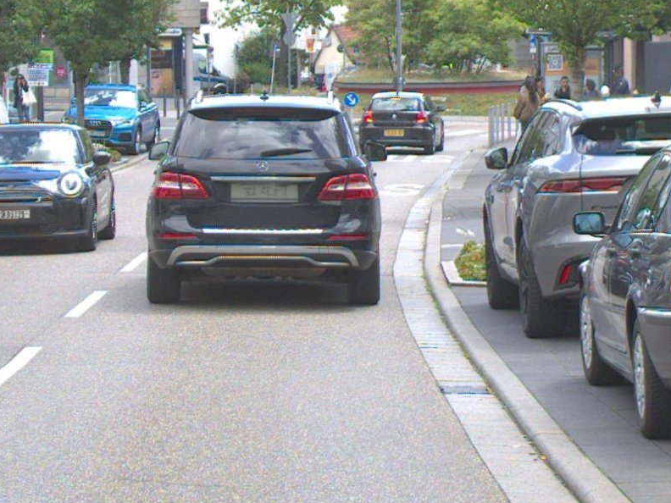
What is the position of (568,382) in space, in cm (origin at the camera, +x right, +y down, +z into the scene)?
(136, 76, 1704)

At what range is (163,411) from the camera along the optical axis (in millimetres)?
15585

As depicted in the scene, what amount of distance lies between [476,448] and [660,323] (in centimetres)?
116

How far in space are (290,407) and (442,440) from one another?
5.25ft

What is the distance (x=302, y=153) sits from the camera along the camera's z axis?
22.8 metres

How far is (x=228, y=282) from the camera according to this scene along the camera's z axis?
928 inches

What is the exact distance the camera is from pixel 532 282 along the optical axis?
2284 centimetres

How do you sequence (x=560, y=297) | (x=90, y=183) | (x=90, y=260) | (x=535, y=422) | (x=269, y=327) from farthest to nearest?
(x=90, y=183), (x=90, y=260), (x=269, y=327), (x=560, y=297), (x=535, y=422)

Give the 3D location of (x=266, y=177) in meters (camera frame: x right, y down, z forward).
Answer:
(-0.54, -0.58, 22.70)

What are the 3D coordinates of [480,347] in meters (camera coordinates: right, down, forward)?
(1.00, 0.66, 20.07)

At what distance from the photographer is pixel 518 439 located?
14662mm

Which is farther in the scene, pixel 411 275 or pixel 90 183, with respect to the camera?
pixel 90 183

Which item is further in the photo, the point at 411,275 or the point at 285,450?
the point at 411,275

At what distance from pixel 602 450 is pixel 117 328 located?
26.5ft

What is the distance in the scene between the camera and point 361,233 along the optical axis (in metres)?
22.7

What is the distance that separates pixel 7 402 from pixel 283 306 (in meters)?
7.90

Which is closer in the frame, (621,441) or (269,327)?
(621,441)

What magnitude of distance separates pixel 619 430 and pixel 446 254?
16612 mm

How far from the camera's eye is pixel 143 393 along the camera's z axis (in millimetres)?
16578

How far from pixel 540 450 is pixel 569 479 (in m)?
1.12

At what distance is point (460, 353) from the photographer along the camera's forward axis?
19.7 metres

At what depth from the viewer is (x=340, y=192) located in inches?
901

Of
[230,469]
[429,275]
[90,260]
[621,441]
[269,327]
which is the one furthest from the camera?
[90,260]
